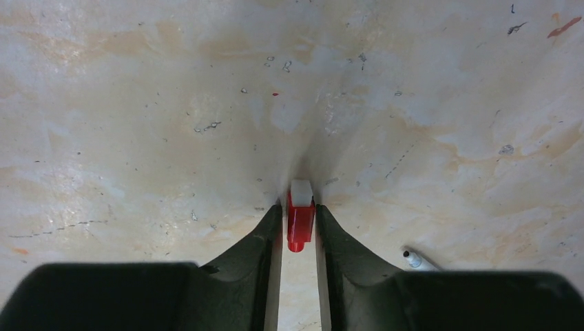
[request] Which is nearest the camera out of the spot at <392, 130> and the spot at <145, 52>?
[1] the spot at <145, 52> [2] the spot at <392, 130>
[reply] 1
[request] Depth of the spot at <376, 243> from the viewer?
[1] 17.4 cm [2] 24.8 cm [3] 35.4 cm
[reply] 1
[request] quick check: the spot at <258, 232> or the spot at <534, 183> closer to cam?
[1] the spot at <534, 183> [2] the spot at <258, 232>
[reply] 2
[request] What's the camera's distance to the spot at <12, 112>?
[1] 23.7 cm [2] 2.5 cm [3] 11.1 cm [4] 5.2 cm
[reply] 3
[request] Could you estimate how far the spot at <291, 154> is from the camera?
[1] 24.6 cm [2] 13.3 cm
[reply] 2
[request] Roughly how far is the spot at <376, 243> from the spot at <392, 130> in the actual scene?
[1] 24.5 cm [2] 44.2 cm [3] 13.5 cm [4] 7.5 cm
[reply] 4
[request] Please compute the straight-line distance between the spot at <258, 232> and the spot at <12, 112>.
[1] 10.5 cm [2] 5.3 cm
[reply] 1
